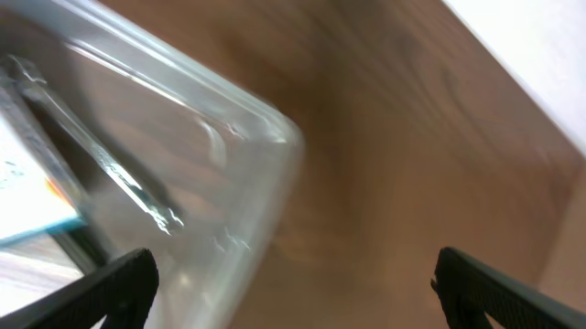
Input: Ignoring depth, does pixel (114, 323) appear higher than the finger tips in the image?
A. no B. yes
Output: A
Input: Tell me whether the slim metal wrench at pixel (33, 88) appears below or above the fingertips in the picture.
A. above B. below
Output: A
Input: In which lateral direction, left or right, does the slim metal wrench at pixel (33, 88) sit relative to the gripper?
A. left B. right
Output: A
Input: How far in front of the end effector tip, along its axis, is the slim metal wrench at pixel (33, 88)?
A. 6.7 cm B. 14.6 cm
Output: B
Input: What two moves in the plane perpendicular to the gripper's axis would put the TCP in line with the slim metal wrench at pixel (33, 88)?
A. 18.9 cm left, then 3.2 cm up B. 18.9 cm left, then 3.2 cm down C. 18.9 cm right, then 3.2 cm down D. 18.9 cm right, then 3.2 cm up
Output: A
